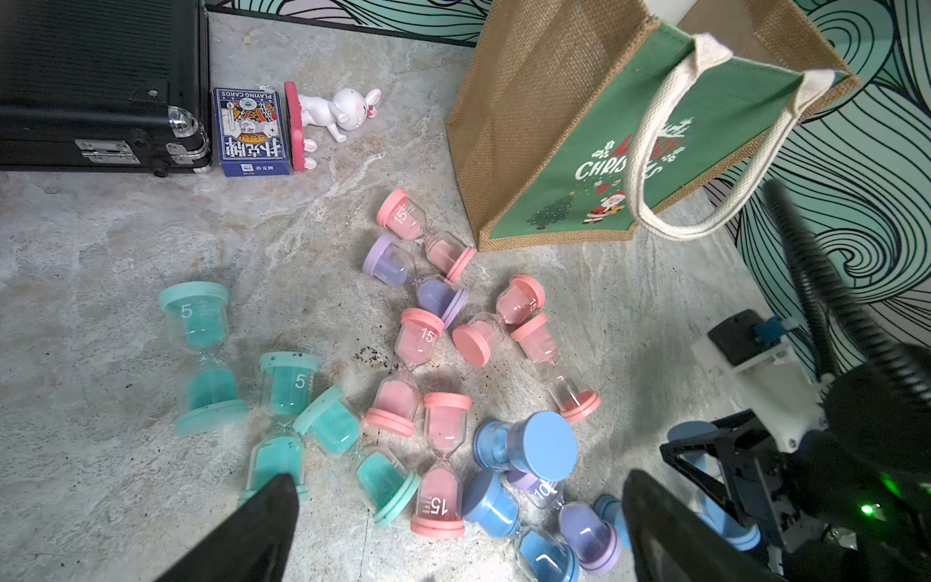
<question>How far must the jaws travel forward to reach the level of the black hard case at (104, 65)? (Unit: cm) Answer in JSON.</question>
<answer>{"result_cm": 24.8}</answer>
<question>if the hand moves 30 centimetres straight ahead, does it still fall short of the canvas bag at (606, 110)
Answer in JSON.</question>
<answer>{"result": false}</answer>
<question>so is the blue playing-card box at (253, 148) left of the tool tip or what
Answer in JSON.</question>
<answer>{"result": true}</answer>
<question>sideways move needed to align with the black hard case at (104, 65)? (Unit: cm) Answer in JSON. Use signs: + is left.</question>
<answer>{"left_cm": 28.2}</answer>
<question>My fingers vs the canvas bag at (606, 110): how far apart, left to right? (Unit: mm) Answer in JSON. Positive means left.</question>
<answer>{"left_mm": -105}</answer>
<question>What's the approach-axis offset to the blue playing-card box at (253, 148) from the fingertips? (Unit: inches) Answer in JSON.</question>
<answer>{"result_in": 11.2}</answer>
